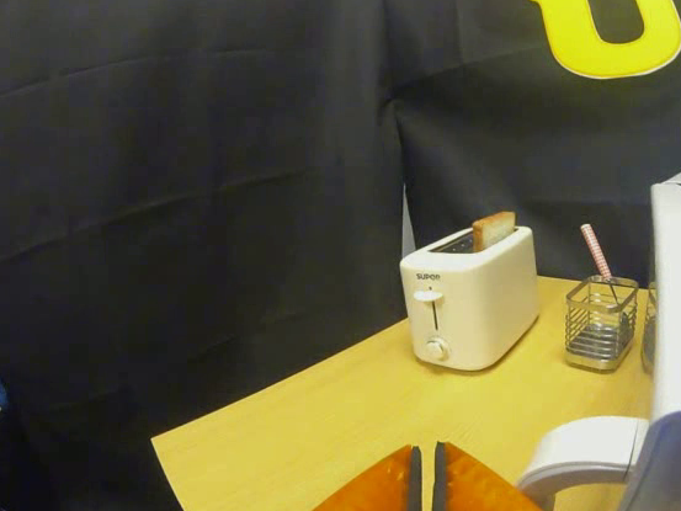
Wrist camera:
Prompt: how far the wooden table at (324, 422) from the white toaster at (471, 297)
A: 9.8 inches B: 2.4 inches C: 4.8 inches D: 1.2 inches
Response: A

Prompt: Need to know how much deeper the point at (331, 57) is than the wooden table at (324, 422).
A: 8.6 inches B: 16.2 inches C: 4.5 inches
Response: B

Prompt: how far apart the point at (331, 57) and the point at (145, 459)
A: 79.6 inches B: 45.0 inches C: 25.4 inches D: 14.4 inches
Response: B

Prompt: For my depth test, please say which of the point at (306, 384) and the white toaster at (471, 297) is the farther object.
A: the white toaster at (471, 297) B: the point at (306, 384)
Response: B

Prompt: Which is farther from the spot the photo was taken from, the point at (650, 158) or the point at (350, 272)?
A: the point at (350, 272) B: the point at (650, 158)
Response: A

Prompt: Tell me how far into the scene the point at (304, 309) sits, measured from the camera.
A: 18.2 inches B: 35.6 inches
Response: B

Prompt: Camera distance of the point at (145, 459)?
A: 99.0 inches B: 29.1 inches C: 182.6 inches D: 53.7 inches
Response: B

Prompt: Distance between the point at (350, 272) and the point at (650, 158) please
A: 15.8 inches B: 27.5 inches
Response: B

